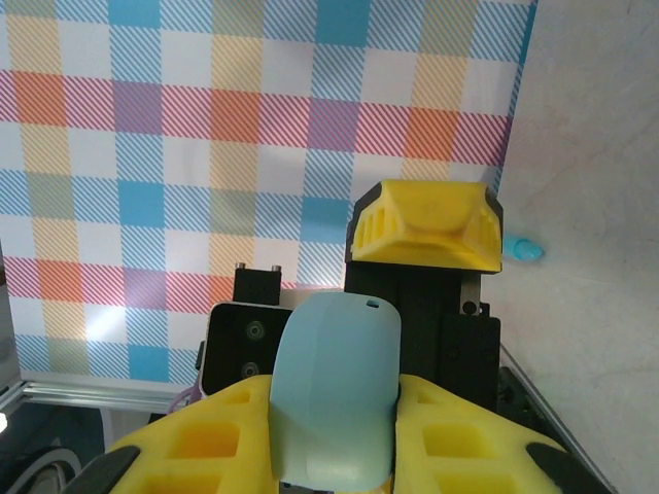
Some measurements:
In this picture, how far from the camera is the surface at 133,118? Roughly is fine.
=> 28 inches
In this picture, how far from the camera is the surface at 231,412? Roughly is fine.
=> 3 inches
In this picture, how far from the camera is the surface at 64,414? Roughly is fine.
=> 40 inches
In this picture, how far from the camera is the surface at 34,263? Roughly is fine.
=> 32 inches
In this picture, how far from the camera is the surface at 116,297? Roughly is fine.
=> 32 inches
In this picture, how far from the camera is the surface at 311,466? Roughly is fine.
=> 3 inches
